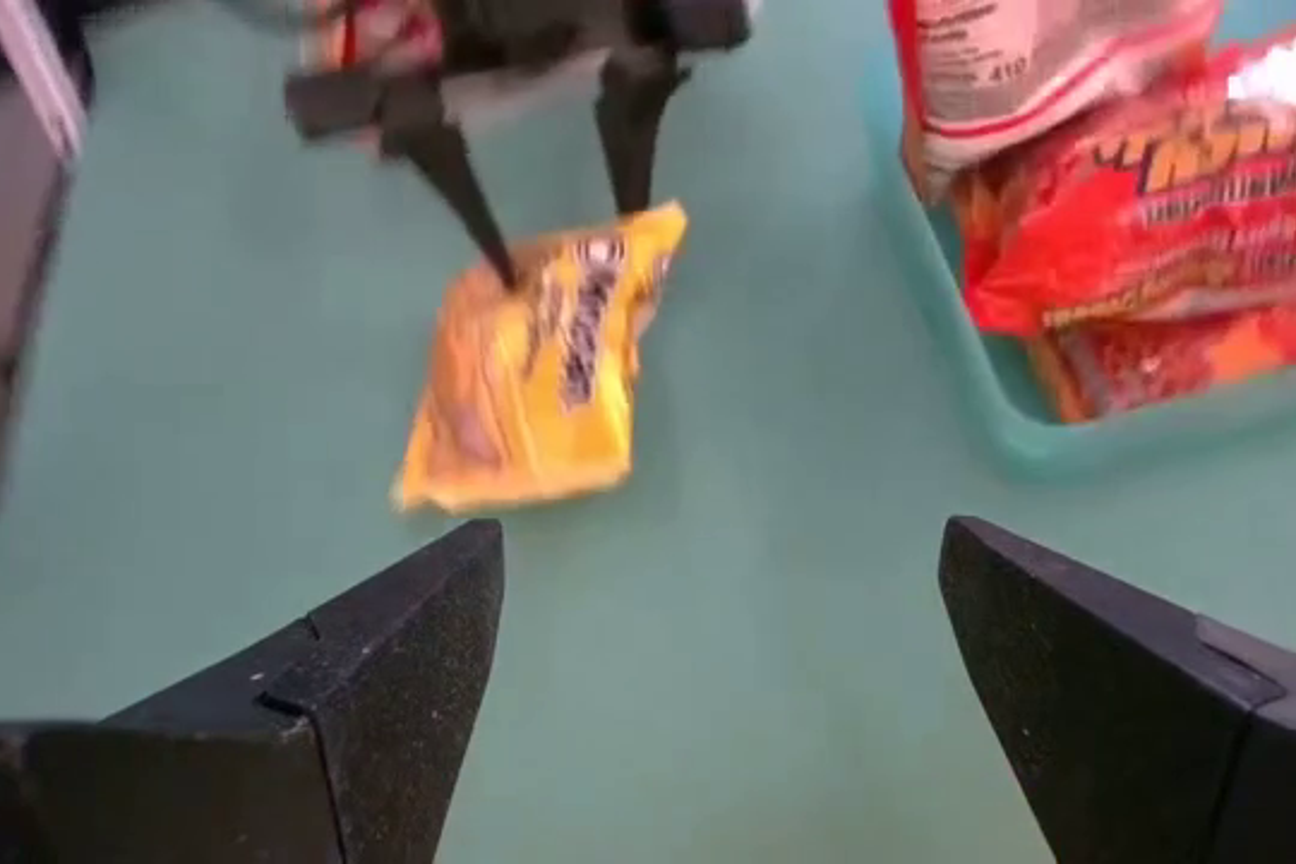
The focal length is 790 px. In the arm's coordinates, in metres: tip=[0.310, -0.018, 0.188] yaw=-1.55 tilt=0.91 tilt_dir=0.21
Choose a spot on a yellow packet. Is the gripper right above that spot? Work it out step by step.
Yellow packet: pixel (524, 411)
Going straight down, the gripper lands at: (824, 761)
Gap right in the image ≈ -0.103 m
Gap up in the image ≈ 0.127 m
Image right, in the arm's axes = (cos(yaw), sin(yaw)) = (cos(-1.55), sin(-1.55)) = (0.021, -1.000)
Image up, in the arm's axes = (-sin(yaw), cos(yaw)) = (1.000, 0.021)
Move = gap right * image right + gap up * image up = -0.103 * (0.021, -1.000) + 0.127 * (1.000, 0.021) = (0.125, 0.106) m
Goal = tip + move = (0.310, -0.018) + (0.125, 0.106) = (0.435, 0.088) m
Length of the move = sqrt(0.125^2 + 0.106^2) = 0.164 m
Lined up (within 0.02 m)? 0.164 >= 0.02, so no
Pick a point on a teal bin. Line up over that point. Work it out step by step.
Teal bin: pixel (1047, 447)
Going straight down, the gripper lands at: (824, 761)
Gap right in the image ≈ 0.084 m
Gap up in the image ≈ 0.086 m
Image right, in the arm's axes = (cos(yaw), sin(yaw)) = (cos(-1.55), sin(-1.55)) = (0.021, -1.000)
Image up, in the arm's axes = (-sin(yaw), cos(yaw)) = (1.000, 0.021)
Move = gap right * image right + gap up * image up = 0.084 * (0.021, -1.000) + 0.086 * (1.000, 0.021) = (0.088, -0.082) m
Goal = tip + move = (0.310, -0.018) + (0.088, -0.082) = (0.398, -0.100) m
Length of the move = sqrt(0.088^2 + (-0.082)^2) = 0.120 m
Lined up before the move (within 0.02 m)? 0.120 >= 0.02, so no
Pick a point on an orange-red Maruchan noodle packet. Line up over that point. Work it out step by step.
Orange-red Maruchan noodle packet: pixel (1239, 188)
Going straight down, the gripper lands at: (824, 761)
Gap right in the image ≈ 0.136 m
Gap up in the image ≈ 0.133 m
Image right, in the arm's axes = (cos(yaw), sin(yaw)) = (cos(-1.55), sin(-1.55)) = (0.021, -1.000)
Image up, in the arm's axes = (-sin(yaw), cos(yaw)) = (1.000, 0.021)
Move = gap right * image right + gap up * image up = 0.136 * (0.021, -1.000) + 0.133 * (1.000, 0.021) = (0.136, -0.133) m
Goal = tip + move = (0.310, -0.018) + (0.136, -0.133) = (0.446, -0.151) m
Length of the move = sqrt(0.136^2 + (-0.133)^2) = 0.190 m
Lined up before the move (within 0.02 m)? 0.190 >= 0.02, so no
